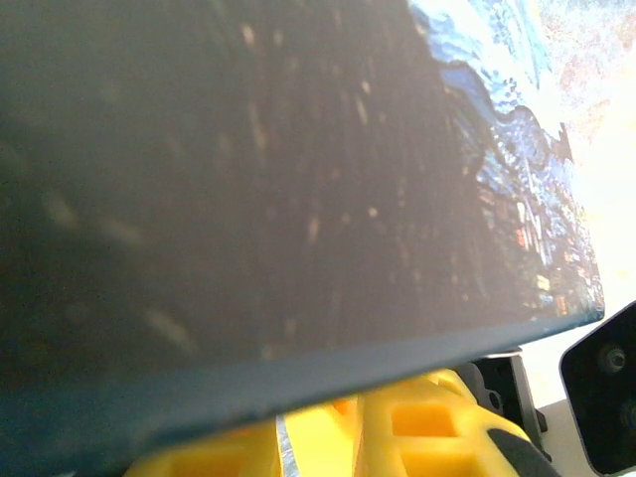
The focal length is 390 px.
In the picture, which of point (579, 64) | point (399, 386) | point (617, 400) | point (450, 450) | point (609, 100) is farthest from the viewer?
point (609, 100)

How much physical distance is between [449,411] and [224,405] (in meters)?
0.039

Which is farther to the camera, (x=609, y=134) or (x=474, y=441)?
(x=609, y=134)

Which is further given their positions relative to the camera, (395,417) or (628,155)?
(628,155)

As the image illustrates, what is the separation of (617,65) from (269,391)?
24.40 inches

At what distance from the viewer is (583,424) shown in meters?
0.122

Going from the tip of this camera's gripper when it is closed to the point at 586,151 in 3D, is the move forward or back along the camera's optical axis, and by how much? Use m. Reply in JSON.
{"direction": "forward", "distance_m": 0.424}

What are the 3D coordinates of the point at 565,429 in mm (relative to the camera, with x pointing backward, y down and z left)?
(-142, 70, -93)

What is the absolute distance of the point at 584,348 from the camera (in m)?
0.126

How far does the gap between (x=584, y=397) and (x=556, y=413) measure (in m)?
0.029

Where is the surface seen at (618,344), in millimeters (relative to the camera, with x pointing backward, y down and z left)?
(-117, 32, -92)

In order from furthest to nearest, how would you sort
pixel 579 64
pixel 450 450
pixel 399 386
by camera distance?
pixel 579 64
pixel 399 386
pixel 450 450

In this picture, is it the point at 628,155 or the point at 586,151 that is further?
the point at 628,155

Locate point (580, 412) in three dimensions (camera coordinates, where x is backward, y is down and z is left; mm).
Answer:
(-124, 55, -86)

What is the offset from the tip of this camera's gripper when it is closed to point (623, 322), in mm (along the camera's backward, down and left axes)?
(-23, -10, -92)

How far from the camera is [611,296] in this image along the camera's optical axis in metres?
0.556

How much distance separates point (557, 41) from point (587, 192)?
1.134ft

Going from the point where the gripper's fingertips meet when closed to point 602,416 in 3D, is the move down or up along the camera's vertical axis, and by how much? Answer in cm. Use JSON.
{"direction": "down", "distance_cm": 1.9}

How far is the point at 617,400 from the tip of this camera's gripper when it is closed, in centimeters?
9.3

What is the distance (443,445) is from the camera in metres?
0.059

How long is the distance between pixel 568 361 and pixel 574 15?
35.6cm

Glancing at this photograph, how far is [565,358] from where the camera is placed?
13.1cm

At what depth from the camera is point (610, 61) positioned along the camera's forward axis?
1.505ft

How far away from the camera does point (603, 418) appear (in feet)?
0.385

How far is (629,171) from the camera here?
563 mm

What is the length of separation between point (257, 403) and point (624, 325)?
11.7 centimetres

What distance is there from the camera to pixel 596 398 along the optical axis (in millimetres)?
120
